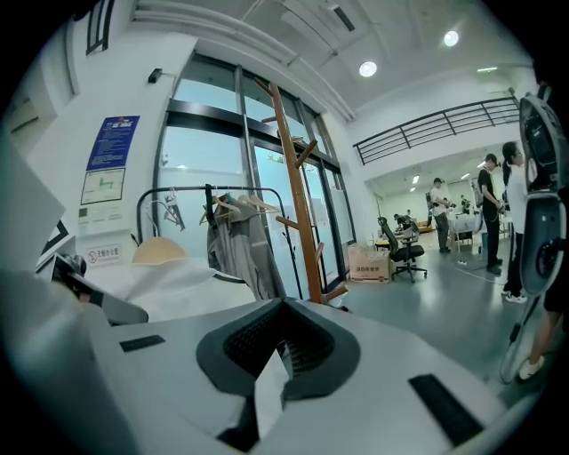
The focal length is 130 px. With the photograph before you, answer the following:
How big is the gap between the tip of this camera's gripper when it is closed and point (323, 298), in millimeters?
294

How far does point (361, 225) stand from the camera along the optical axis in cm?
296.4

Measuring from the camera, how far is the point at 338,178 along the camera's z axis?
3095 millimetres

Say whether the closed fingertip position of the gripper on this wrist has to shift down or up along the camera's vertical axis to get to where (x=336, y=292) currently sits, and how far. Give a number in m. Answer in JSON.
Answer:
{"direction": "down", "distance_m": 0.109}

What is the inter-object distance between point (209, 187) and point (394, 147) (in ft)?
15.577

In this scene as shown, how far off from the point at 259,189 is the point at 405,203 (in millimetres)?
5214

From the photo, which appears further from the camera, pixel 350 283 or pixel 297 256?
pixel 350 283

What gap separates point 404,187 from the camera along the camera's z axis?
11.936 ft

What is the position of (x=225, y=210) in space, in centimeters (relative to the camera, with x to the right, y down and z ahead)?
(-37.1, -12.5, 79.9)

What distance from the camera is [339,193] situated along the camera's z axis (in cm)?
291.2

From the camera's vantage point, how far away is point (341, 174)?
3136mm

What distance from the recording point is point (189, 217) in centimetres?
92.2

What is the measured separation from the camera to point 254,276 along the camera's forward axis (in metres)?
0.807

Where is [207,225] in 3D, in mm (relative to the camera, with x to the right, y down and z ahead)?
(-619, -39, 998)

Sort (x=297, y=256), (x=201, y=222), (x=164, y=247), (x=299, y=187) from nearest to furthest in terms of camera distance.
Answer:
(x=164, y=247) < (x=299, y=187) < (x=201, y=222) < (x=297, y=256)

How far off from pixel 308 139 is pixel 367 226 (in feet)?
8.108

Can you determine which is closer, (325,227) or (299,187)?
(299,187)

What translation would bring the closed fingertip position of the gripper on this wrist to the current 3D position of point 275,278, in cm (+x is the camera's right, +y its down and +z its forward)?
(-4.6, 22.7, 64.3)

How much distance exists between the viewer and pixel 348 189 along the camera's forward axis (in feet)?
10.138

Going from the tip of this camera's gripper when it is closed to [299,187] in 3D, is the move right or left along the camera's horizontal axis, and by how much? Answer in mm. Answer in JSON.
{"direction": "right", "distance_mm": 46}

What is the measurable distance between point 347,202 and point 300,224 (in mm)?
3229

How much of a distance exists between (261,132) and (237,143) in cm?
37.5

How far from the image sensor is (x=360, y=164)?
145.79 inches

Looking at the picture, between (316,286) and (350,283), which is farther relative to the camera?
(350,283)

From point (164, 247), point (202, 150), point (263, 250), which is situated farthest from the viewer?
point (202, 150)

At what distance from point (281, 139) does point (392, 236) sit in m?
2.575

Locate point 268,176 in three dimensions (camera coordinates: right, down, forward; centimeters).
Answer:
(-19.2, -66.8, 159.7)
